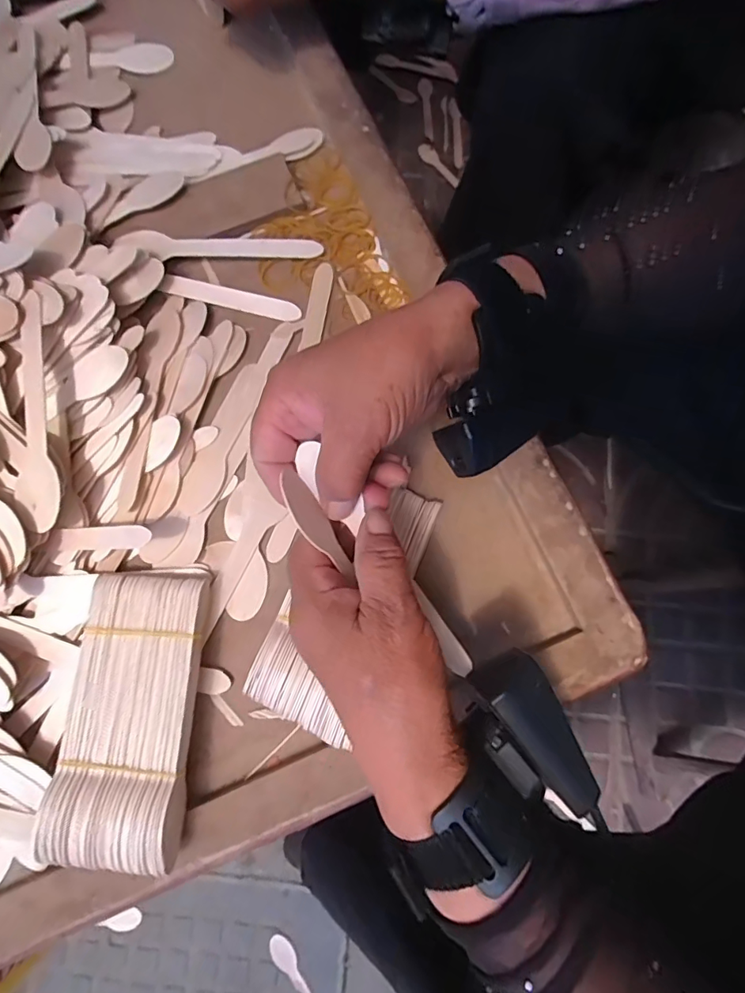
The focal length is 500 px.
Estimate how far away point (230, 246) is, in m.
0.38
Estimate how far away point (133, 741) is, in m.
0.28
